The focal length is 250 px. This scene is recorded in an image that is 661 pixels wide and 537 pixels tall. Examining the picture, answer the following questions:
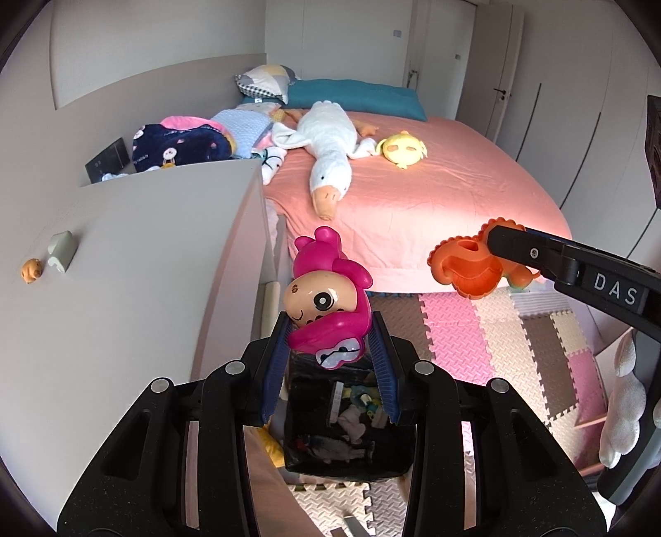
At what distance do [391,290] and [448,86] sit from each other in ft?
13.225

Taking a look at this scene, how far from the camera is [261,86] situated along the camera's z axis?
1401 millimetres

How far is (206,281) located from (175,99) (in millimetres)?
987

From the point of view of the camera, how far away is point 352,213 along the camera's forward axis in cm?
81.8

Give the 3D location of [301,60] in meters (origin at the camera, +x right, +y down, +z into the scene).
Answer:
(-0.323, -2.163, 2.082)

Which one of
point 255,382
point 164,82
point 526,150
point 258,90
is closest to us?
point 255,382

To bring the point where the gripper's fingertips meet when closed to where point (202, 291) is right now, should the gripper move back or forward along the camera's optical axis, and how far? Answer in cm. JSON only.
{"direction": "forward", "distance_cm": 7.9}

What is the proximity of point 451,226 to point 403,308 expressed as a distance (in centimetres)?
41.8

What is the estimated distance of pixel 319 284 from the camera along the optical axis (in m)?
0.103

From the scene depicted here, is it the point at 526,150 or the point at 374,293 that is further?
the point at 526,150

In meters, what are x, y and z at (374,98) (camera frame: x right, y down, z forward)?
(0.310, -1.217, 1.580)

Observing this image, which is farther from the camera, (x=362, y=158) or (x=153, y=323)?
(x=362, y=158)

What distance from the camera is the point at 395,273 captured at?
39.45 inches

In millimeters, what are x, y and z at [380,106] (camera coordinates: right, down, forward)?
(354, -1151, 1596)

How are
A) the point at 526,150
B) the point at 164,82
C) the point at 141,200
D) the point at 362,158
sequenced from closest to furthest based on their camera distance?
the point at 141,200
the point at 164,82
the point at 362,158
the point at 526,150

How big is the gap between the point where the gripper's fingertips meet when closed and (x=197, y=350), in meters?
0.120

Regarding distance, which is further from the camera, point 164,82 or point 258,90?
point 258,90

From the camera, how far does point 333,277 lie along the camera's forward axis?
0.105 m

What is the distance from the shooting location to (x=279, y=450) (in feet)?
2.087

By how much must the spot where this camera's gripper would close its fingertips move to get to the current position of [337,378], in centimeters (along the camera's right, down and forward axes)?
(1.8, 34.4, 64.4)

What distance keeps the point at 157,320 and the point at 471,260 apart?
250 mm

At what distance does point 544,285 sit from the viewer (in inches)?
47.43

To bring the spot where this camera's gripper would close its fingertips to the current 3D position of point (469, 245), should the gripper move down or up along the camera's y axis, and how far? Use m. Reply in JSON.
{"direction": "up", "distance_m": 0.046}

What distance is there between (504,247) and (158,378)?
177 millimetres

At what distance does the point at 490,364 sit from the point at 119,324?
46.83 inches

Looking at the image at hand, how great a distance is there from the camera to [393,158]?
1035mm

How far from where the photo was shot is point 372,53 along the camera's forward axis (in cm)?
206.9
